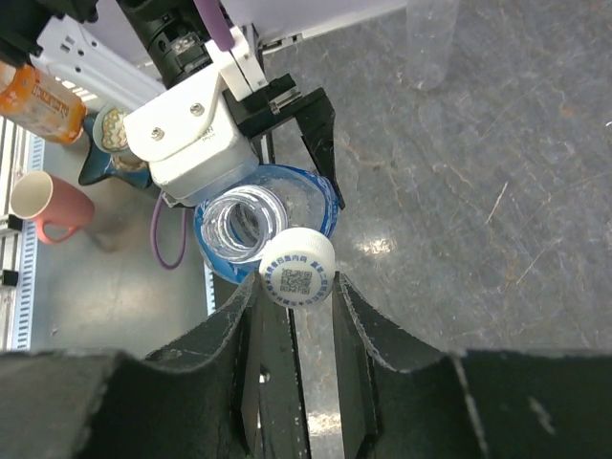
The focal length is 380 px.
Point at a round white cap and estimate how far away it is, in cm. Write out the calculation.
Pixel: (298, 262)
Edge pixels: (297, 228), (297, 307)
Size in the image = 307 - 228 = 79 px
Physical size ~ 3.0 cm
Distance = focal length * physical size / size in the image = 380 * 3.0 / 79 = 14.4 cm
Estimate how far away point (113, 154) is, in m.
0.627
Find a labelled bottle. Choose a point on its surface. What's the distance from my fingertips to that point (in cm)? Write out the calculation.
Where the fingertips would meet: pixel (299, 282), depth ~ 14.9 cm
Labelled bottle: pixel (430, 18), depth ~ 47.0 cm
Forward = object depth - fingertip depth = 47.0 - 14.9 = 32.1 cm
Right of the fingertips ~ 16.3 cm
Down from the fingertips ~ -28.9 cm
Distance = sqrt(forward**2 + right**2 + down**2) = sqrt(32.1**2 + 16.3**2 + (-28.9)**2) = 46.2 cm
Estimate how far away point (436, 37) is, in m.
0.497
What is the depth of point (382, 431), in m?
0.060
